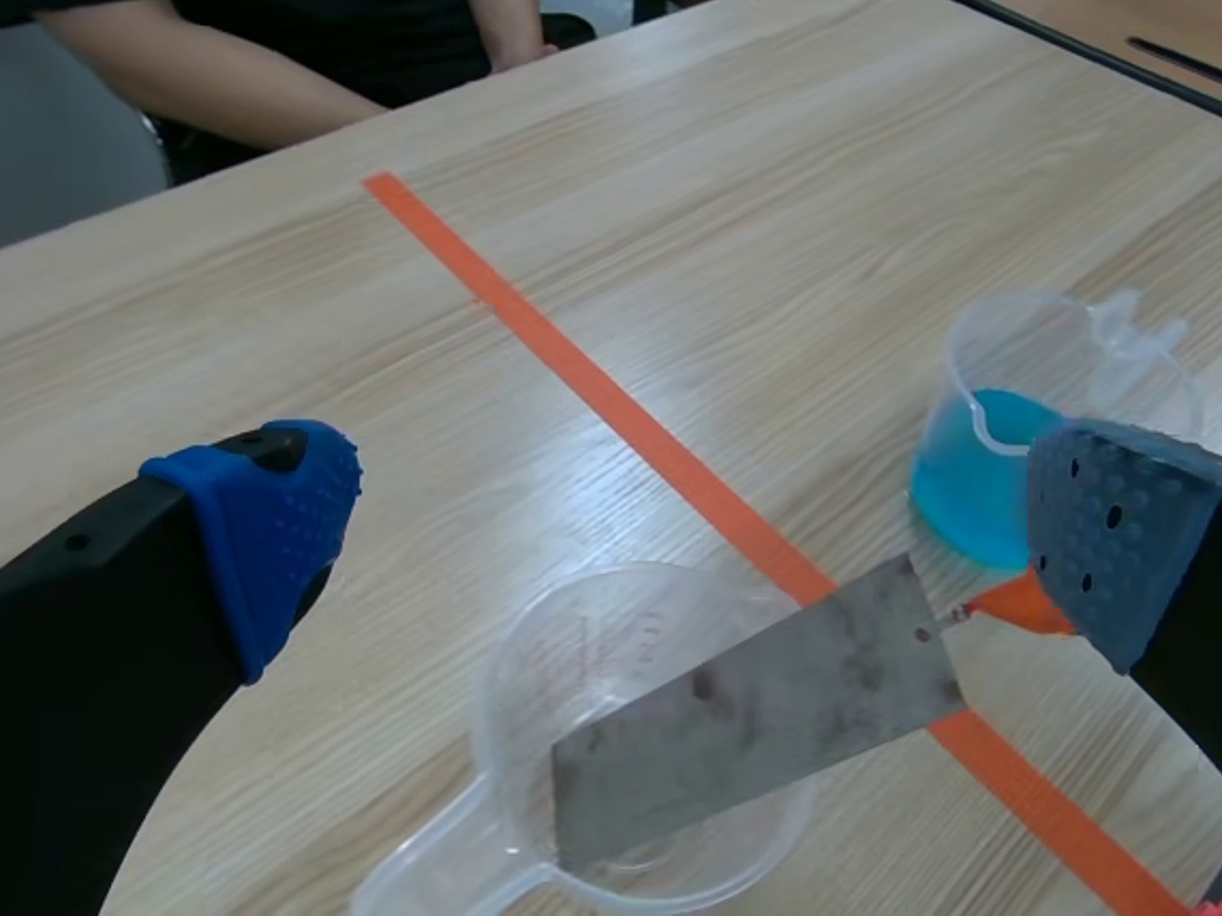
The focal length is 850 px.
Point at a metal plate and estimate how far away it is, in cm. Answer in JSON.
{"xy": [846, 675], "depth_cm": 20.9}
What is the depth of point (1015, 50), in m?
0.690
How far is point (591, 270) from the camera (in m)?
0.482
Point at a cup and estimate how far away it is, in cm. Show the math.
Pixel: (1036, 360)
Opposite edges: (913, 500), (1137, 328)
Size in pixels = sqrt((1137 - 913)^2 + (500 - 328)^2) = 282 px
Actual size: about 11.5 cm
Depth = focal length * actual size / size in pixels = 850 * 11.5 / 282 = 34.7 cm
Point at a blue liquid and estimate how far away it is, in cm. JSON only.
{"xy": [966, 486], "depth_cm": 33.8}
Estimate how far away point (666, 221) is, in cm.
51.4
